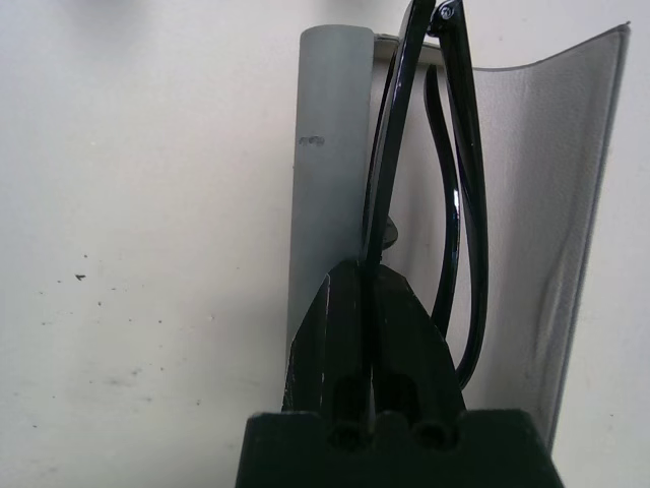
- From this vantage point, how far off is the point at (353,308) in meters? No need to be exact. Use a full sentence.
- The point at (353,308) lies at roughly 0.10 m from the camera.
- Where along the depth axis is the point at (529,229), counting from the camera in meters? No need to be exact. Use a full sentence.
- From the look of it, the point at (529,229) is 0.15 m from the camera.
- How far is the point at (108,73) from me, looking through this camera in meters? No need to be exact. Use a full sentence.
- The distance from the camera to the point at (108,73) is 0.13 m.
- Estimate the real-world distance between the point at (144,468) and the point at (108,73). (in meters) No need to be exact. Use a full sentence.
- From the point at (144,468) to the point at (108,73) it is 0.15 m.
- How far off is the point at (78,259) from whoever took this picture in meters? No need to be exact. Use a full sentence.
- Measured from the camera, the point at (78,259) is 0.14 m away.
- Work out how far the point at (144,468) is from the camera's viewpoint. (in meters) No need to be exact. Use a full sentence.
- Along the camera's viewing axis, the point at (144,468) is 0.16 m out.
